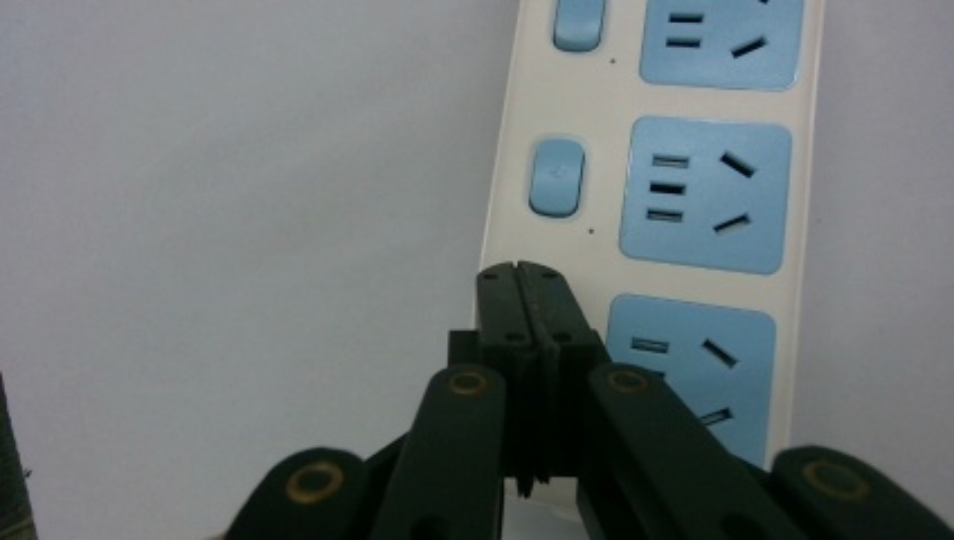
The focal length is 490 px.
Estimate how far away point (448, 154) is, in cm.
15.5
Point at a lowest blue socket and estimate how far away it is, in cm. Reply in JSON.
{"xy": [694, 365], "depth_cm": 10.5}
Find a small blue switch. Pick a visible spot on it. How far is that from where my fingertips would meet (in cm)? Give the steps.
Where the fingertips would meet: pixel (518, 302), depth ≈ 11.4 cm
Small blue switch: pixel (556, 176), depth ≈ 11.4 cm
Ahead = object depth - fingertip depth = 11.4 - 11.4 = 0.0 cm
Right of the fingertips ≈ 0.9 cm
Down from the fingertips ≈ -2.9 cm
Distance = √(ahead² + right² + down²) = √(0.0² + 0.9² + (-2.9)²) = 3.0 cm
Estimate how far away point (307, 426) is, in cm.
15.0
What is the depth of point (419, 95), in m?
0.159
